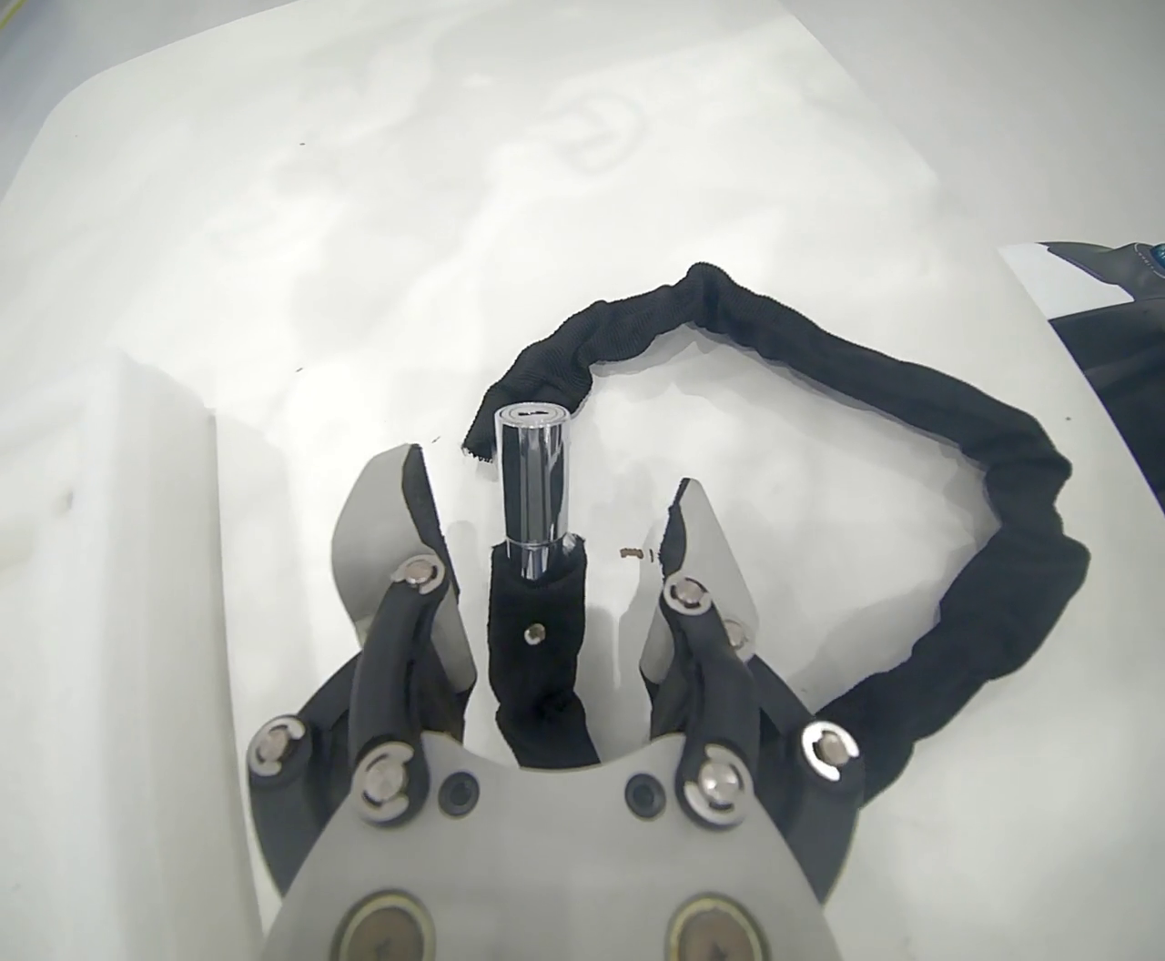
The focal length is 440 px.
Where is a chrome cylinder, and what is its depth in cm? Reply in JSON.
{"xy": [531, 431], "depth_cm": 9.9}
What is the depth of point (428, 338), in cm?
19.7
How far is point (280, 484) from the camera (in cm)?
17.7
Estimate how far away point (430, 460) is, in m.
0.175
